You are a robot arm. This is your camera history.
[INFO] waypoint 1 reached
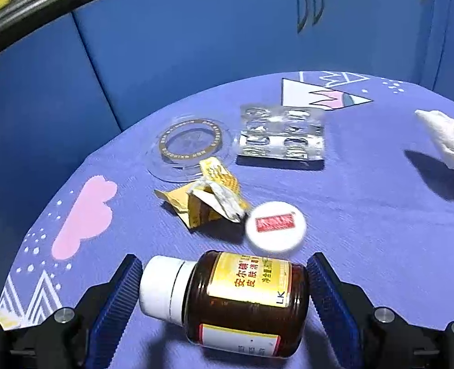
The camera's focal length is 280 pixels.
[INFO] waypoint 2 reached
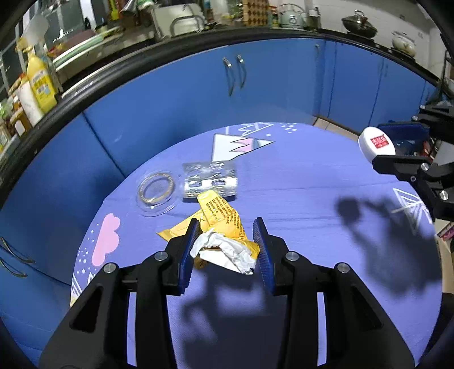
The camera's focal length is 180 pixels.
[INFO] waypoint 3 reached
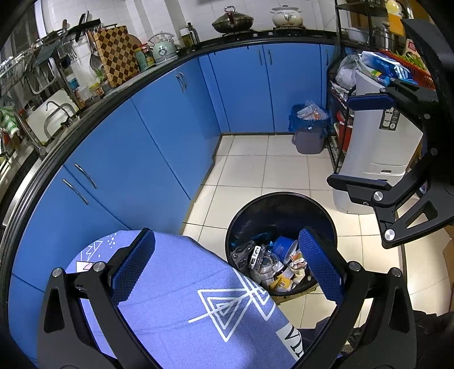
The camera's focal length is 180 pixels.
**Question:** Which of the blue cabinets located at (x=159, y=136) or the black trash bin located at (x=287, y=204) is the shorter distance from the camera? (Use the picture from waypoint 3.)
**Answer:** The black trash bin.

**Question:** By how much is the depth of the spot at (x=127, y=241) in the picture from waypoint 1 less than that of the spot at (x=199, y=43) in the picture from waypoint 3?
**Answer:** 107.6cm.

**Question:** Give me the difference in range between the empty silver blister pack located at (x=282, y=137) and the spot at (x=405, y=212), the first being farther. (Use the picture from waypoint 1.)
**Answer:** 6.2cm.

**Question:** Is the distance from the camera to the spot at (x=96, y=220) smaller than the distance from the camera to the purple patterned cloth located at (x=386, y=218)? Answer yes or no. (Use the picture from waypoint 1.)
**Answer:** No.

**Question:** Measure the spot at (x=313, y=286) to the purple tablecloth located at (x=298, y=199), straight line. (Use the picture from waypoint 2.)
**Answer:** 16.5cm.

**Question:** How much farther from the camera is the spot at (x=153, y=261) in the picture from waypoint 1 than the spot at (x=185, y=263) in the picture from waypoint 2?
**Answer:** 4.0cm.

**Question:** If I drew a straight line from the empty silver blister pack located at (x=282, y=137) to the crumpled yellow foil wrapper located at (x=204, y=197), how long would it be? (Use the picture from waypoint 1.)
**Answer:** 11.2cm.

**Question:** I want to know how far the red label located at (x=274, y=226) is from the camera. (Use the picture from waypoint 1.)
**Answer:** 17.6cm.

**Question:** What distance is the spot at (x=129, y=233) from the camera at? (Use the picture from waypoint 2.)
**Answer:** 20.7cm.

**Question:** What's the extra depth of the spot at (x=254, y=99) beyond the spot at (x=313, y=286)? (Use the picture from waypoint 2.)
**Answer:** 48.9cm.

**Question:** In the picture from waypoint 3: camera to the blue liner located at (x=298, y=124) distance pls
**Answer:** 102.7cm.

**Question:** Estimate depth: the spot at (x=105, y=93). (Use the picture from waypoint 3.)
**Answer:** 81.5cm.

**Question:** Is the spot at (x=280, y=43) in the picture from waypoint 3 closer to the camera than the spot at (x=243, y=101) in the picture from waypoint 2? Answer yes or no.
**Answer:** No.

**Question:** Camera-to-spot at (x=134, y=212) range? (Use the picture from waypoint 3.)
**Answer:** 62.4cm.

